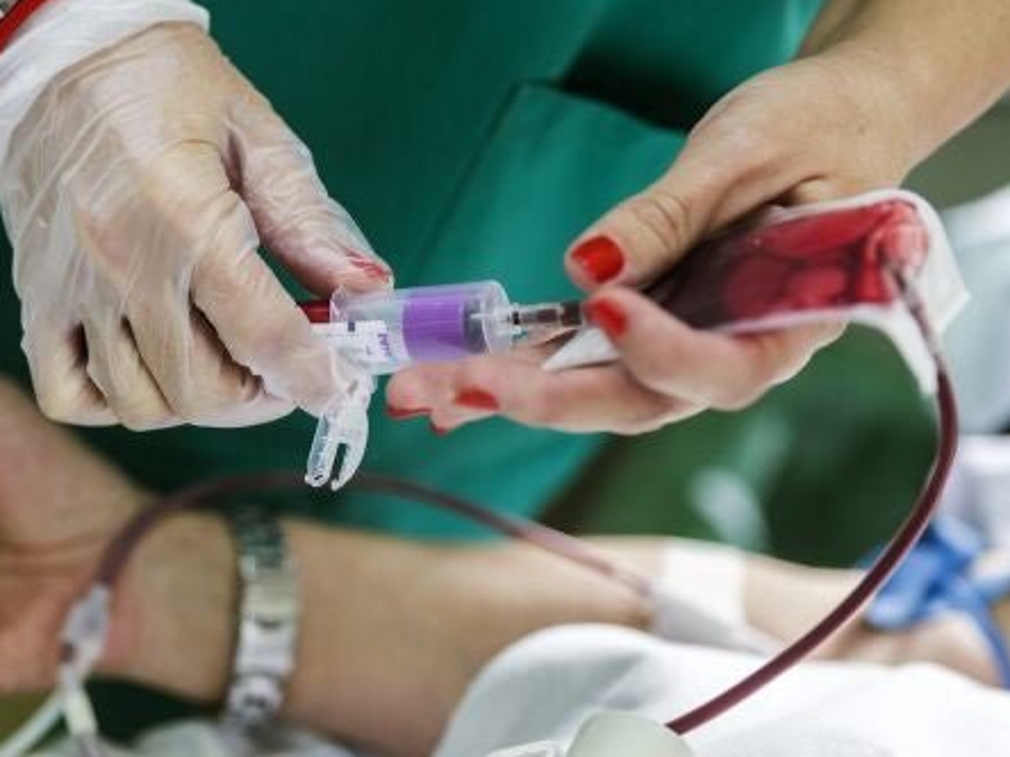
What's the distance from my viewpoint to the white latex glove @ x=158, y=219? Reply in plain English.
The white latex glove @ x=158, y=219 is at a depth of 53.7 centimeters.
